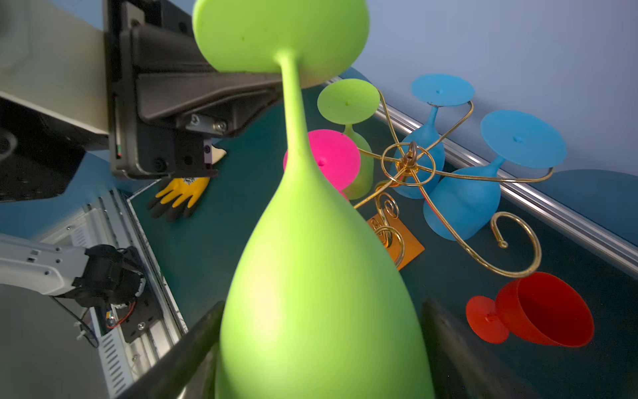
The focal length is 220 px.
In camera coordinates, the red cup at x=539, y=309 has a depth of 347 mm.
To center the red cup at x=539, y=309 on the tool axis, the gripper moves 339 mm to the right and 227 mm down.
